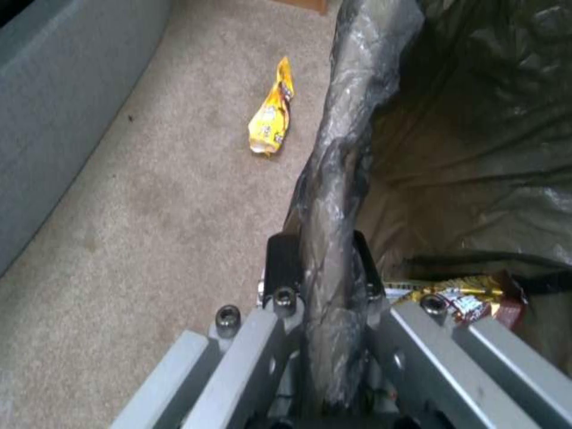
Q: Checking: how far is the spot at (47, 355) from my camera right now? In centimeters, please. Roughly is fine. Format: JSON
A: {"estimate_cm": 39}
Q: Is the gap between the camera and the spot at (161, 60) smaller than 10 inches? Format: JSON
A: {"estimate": false}
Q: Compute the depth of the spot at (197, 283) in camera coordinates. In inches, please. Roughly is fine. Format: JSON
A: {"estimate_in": 18}
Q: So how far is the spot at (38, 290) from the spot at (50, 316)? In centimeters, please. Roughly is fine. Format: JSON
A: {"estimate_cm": 4}
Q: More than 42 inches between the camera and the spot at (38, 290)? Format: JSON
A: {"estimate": false}
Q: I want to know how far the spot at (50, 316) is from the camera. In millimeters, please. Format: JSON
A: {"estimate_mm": 416}
